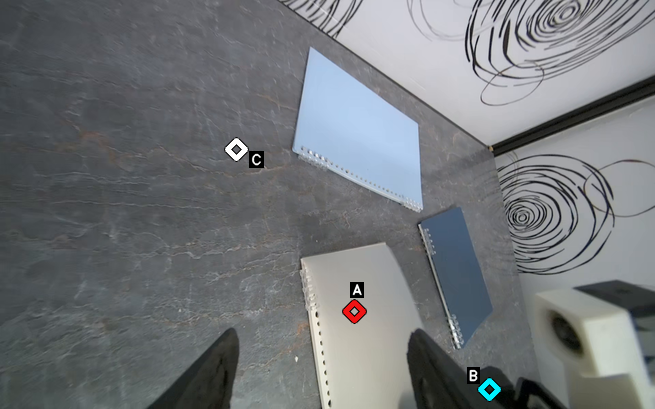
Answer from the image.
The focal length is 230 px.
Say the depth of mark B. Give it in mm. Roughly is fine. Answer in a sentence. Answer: It's roughly 155mm from the lens.
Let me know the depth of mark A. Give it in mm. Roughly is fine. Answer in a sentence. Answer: I'd say 294mm.
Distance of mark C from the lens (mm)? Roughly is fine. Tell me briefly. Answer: 261mm or so.
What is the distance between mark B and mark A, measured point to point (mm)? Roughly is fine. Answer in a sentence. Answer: I'd say 158mm.
